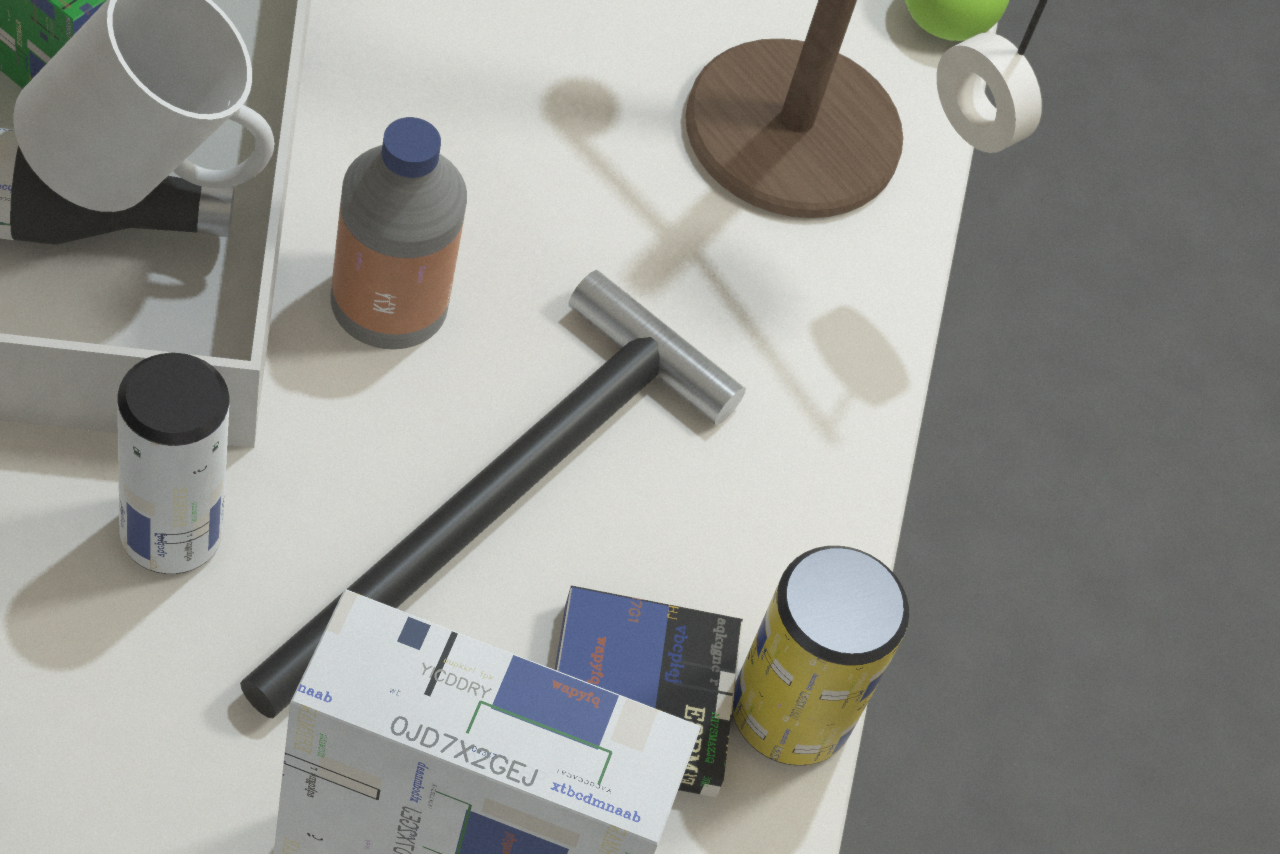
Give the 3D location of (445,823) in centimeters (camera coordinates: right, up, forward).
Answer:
(-8.4, -17.0, 106.9)

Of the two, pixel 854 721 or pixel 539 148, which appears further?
pixel 539 148

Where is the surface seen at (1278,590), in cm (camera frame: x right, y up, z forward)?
(57.4, -14.7, 223.7)

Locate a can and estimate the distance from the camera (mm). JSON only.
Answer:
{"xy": [172, 461], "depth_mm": 1195}

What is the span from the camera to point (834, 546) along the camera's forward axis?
1226 millimetres

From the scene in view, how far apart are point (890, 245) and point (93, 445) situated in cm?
48.6

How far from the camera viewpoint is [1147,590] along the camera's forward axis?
2.213m

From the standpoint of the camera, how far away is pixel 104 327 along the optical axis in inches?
53.66

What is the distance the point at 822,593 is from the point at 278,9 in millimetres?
544

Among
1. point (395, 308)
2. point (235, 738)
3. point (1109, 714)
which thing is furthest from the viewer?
point (1109, 714)

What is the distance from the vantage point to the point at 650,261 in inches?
57.24

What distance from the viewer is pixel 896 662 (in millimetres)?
2130

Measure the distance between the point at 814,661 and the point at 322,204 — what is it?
0.433 m

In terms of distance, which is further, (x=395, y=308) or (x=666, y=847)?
(x=395, y=308)

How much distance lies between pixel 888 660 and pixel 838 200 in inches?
14.50

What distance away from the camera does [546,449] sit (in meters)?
1.343

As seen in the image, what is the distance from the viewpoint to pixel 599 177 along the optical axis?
1.482m

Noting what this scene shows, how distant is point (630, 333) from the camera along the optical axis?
139.6 cm
